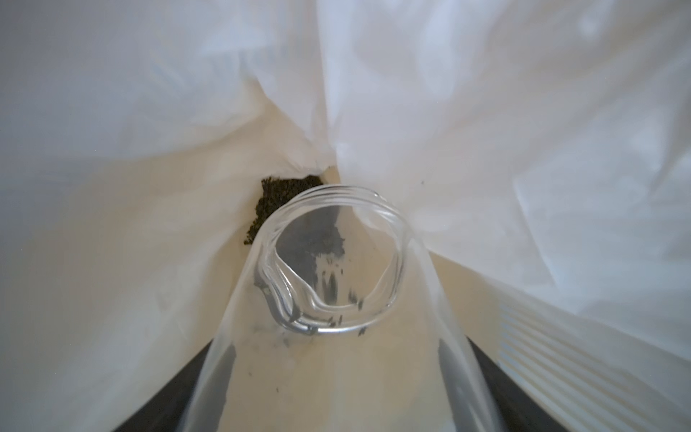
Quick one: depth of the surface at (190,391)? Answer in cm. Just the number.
6.9
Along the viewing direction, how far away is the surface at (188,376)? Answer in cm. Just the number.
7.1
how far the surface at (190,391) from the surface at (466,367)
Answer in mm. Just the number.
90
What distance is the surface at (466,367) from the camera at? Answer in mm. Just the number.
87
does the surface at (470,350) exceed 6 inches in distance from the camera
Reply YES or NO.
NO
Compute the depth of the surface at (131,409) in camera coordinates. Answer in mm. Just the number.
136
